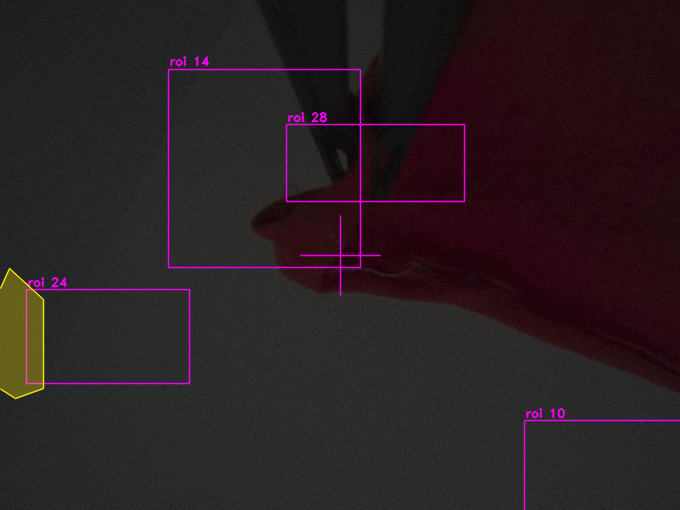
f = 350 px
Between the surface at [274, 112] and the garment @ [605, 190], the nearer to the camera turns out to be the garment @ [605, 190].
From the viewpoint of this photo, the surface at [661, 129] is 0.175 metres away.
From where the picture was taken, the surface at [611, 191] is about 0.180 metres away.
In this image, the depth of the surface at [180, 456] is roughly 0.260 metres.
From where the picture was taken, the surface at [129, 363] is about 0.280 metres away.
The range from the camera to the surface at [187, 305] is 0.276 metres.
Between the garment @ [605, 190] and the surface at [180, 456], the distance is 0.329 metres.
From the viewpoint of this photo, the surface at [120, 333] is 0.284 metres away.
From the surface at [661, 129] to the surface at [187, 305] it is 0.327 metres.
